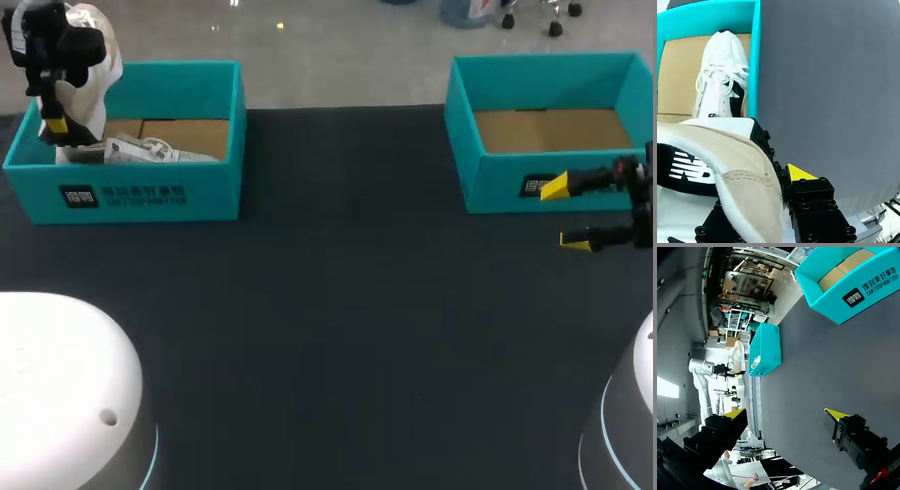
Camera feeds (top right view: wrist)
Camera-to-pixel 818,46 range? -> 32.8 centimeters
Estimate how far pixel 818,46 lies from pixel 820,88 in the physical scene. -> 11.1 centimeters
depth of pixel 732,69 -> 22.7 centimeters
Determine the distance from pixel 836,27 to pixel 732,69. -> 31.9 centimeters
Find the depth of pixel 820,88. -> 34.6 centimeters
What depth would a depth sensor at the camera report for pixel 735,22? -> 23.9 centimeters
Would you say pixel 836,27 is behind pixel 686,145, depth-wise, from the camera's view? (yes/no) -> Yes
